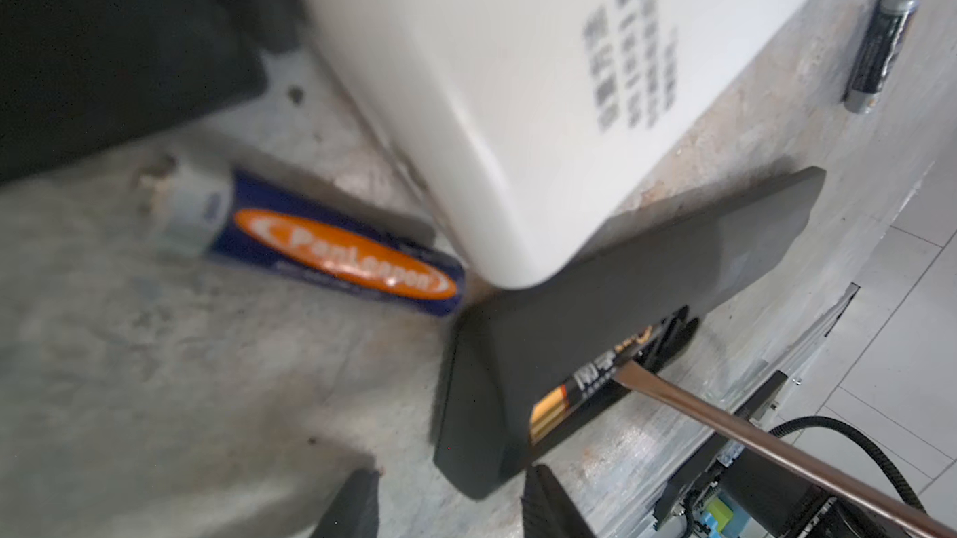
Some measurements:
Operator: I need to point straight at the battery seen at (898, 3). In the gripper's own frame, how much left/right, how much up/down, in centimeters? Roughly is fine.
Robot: 14 cm to the right, 8 cm up
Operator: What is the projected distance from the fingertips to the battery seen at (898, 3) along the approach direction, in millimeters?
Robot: approx. 92 mm
